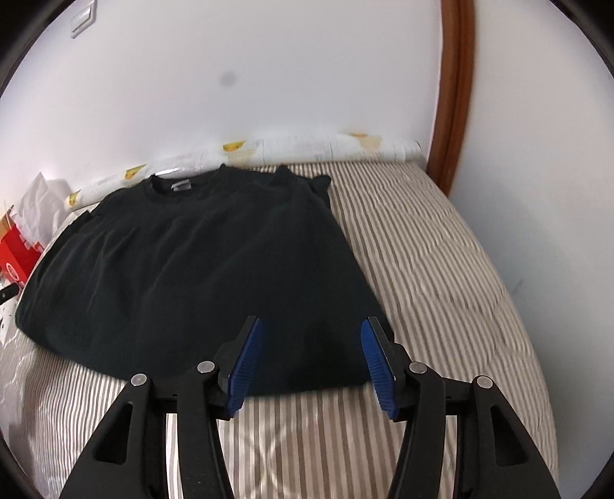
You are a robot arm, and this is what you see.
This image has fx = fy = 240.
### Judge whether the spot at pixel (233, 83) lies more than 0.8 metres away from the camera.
Nope.

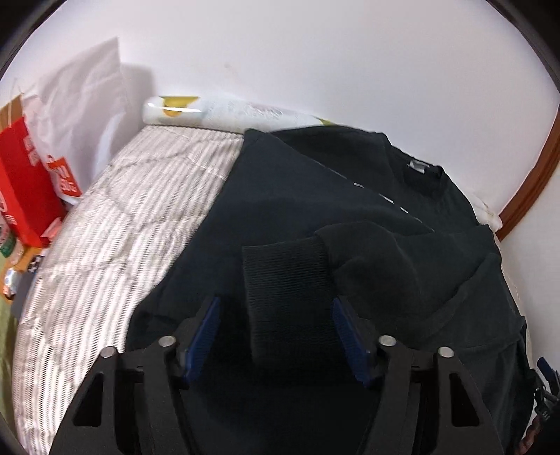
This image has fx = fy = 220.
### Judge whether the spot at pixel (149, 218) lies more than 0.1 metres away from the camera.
Yep.

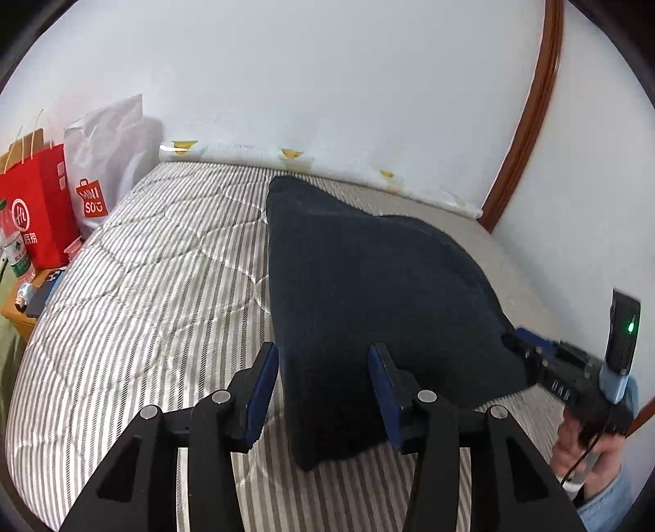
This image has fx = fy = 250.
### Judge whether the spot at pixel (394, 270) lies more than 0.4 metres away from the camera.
Nope.

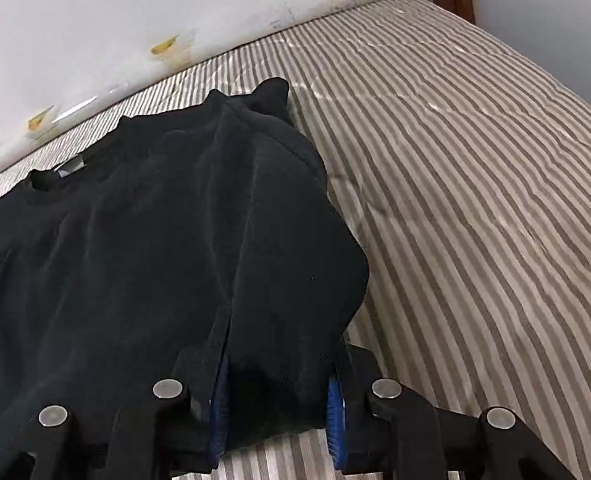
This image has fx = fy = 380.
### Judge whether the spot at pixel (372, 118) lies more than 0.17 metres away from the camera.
Yep.

